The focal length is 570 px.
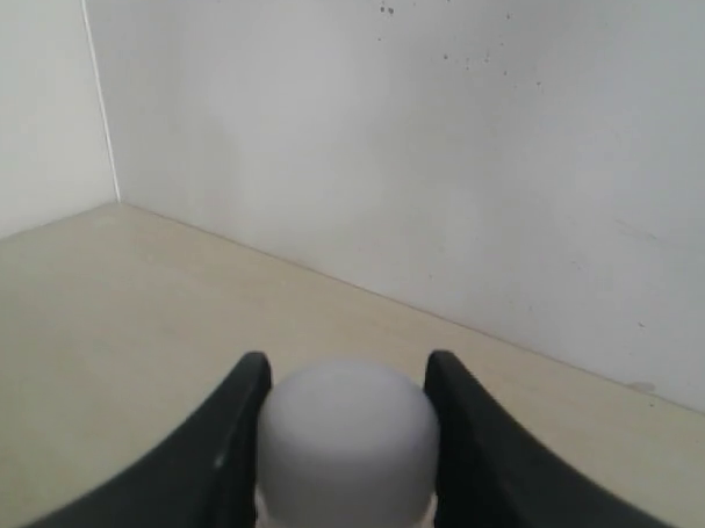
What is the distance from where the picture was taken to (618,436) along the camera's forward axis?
495 mm

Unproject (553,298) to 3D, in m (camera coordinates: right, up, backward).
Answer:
(0.199, -0.034, -0.570)

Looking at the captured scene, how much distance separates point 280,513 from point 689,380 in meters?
0.528

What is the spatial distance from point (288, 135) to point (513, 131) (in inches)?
11.31

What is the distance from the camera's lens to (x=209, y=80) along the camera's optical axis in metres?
0.748

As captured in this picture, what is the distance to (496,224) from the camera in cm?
57.6

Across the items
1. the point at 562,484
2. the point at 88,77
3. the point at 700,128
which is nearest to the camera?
the point at 562,484

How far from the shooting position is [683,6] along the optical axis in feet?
1.348

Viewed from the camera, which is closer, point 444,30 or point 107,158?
point 444,30

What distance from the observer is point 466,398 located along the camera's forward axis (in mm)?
98

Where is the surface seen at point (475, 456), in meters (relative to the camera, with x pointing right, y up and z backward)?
(0.018, -0.028, -0.084)

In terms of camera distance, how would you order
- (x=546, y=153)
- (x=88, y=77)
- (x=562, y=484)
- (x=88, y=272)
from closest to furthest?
1. (x=562, y=484)
2. (x=546, y=153)
3. (x=88, y=272)
4. (x=88, y=77)

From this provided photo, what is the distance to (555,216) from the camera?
53.6 cm

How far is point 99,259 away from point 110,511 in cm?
80.1

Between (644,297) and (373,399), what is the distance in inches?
19.02

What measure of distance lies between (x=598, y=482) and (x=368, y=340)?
0.257m

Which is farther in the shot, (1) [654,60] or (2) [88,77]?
(2) [88,77]

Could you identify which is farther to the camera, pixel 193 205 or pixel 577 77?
pixel 193 205

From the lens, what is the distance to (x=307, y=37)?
2.048 feet

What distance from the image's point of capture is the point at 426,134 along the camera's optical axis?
0.583 m

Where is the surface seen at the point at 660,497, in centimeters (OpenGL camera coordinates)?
(22.9, -17.3, -43.8)

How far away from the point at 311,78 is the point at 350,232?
0.614 feet

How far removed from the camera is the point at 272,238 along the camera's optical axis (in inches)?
31.32
